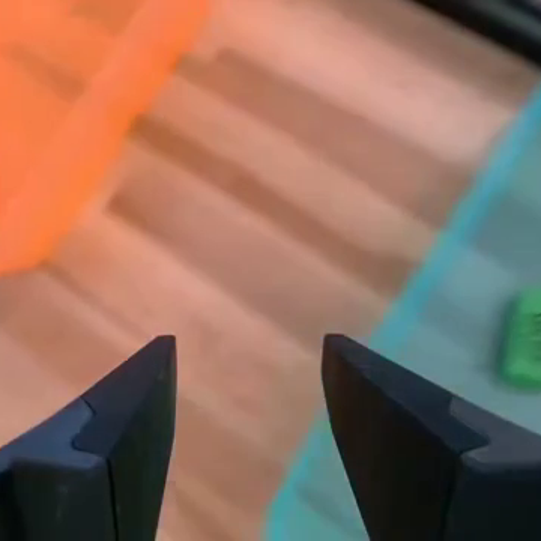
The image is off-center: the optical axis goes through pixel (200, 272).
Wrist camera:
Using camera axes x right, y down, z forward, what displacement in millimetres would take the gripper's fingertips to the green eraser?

(145, 9, 122)

